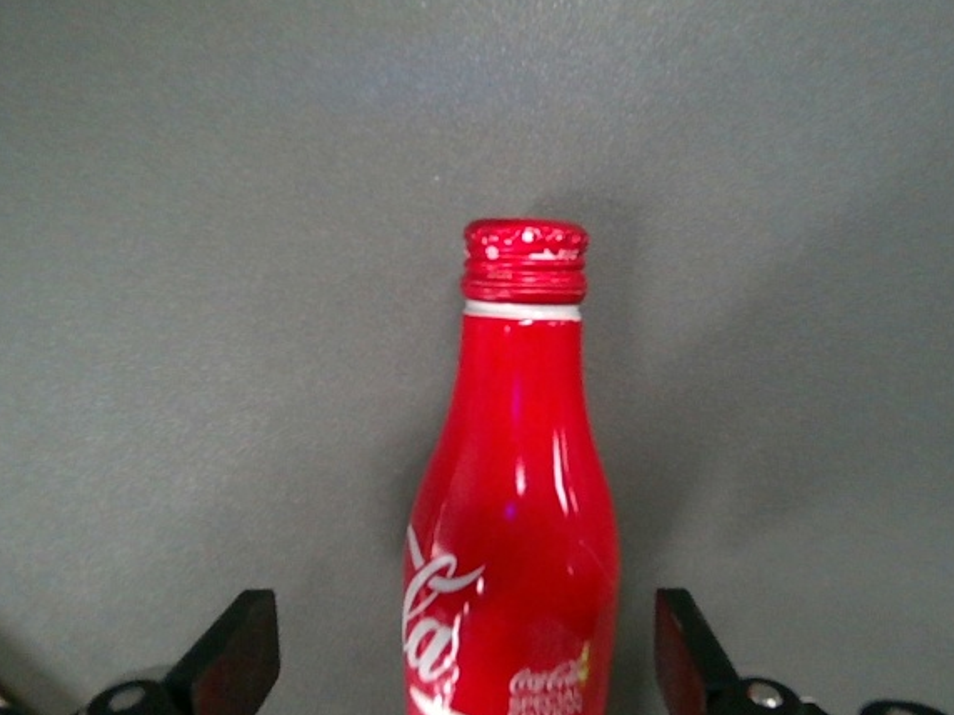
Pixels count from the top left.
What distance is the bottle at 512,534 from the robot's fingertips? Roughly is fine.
4cm
